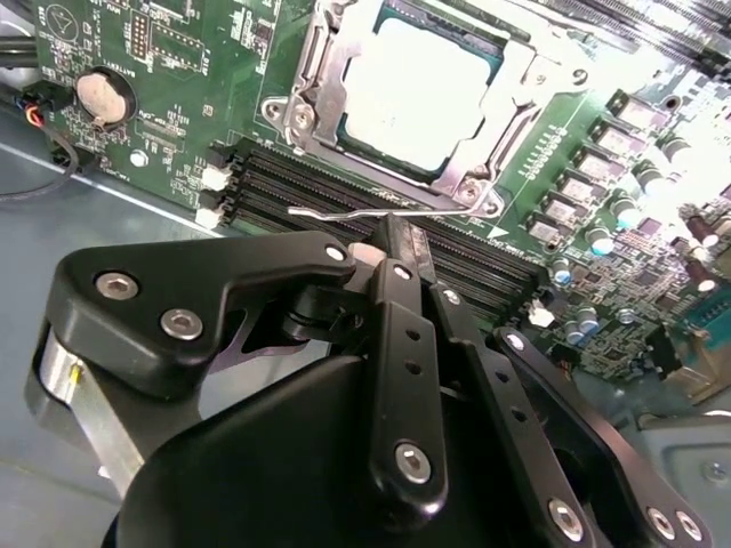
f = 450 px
[request] Is the motherboard at column 138, row 127 set back farther from the camera than the cpu at column 417, row 96?
[reply] Yes
[request] i need the depth for the spot at column 337, row 135
[reply] Close to 6.8 inches.
[request] In this picture, how far from the camera is the spot at column 659, row 356?
[reply] It's about 8.0 inches away.
[request] Tell me how far it is between the cpu at column 417, row 96 and the motherboard at column 138, row 127.
[reply] ~4.8 inches
[request] Depth to the spot at column 524, row 80, please.
[reply] I'd say 5.9 inches.
